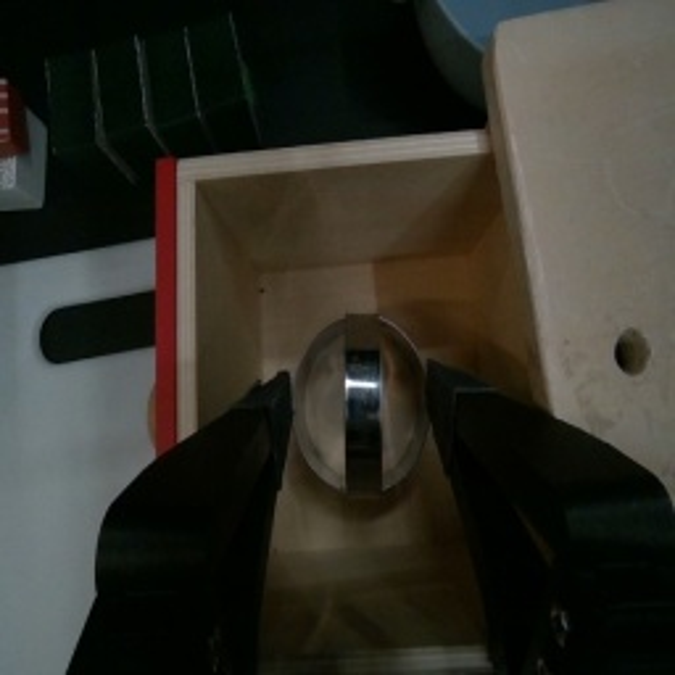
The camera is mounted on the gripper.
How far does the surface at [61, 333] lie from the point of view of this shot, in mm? Approximately 218 mm
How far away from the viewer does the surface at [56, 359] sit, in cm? Approximately 22 cm
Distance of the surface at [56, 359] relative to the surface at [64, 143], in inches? Approximately 3 in
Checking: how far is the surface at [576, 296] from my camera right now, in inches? Approximately 4 in
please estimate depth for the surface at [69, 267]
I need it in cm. Approximately 22 cm
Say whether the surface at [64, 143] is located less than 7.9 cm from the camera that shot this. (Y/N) N
